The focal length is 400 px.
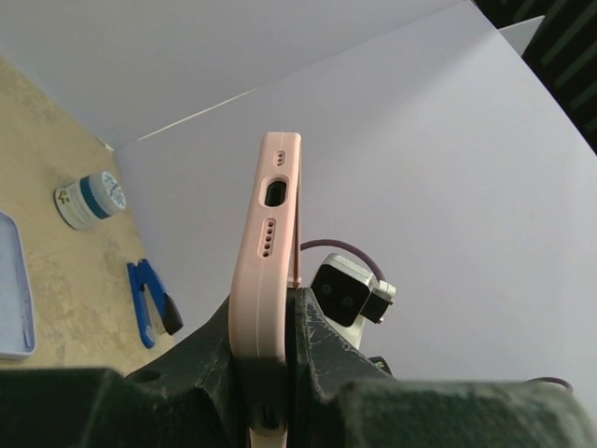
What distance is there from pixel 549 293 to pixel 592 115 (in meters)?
2.255

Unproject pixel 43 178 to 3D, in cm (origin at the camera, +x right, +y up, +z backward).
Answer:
(-34.1, 6.0, -52.9)

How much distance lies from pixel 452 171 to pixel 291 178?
2.603ft

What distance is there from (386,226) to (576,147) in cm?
42.9

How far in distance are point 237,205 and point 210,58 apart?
0.962 feet

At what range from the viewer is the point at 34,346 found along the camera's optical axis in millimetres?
361

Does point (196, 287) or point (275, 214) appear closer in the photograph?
point (275, 214)

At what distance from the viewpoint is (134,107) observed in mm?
802

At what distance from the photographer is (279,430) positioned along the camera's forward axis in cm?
10.1

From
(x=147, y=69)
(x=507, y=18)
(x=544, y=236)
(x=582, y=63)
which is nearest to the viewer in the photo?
(x=147, y=69)

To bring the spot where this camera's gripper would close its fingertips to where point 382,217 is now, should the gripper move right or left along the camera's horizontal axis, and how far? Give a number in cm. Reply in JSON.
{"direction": "right", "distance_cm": 17.9}

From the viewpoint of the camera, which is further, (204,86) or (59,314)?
(204,86)

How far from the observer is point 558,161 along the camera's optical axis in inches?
32.26

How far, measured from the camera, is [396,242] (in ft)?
2.618

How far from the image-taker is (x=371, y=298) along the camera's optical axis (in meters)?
0.292

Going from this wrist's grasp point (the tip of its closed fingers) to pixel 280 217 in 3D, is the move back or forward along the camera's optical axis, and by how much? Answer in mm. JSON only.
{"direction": "back", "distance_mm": 46}

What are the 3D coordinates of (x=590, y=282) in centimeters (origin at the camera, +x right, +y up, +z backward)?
(54.9, -10.9, -74.9)

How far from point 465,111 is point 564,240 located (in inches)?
12.94

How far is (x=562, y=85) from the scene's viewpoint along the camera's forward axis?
98.43 inches

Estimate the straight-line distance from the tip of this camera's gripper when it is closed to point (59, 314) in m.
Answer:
0.391

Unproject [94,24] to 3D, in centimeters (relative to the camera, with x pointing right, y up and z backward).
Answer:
(-31.2, 30.4, -60.7)

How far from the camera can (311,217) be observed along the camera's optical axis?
82.4cm

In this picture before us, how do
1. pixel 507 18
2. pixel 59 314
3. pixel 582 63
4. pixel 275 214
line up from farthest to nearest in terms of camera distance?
pixel 507 18 > pixel 582 63 > pixel 59 314 > pixel 275 214

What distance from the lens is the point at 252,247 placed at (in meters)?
0.096

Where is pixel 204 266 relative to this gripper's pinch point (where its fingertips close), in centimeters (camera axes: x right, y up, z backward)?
(-18.1, -6.0, -66.2)

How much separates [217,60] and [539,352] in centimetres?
81.7

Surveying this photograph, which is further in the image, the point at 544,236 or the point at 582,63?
the point at 582,63
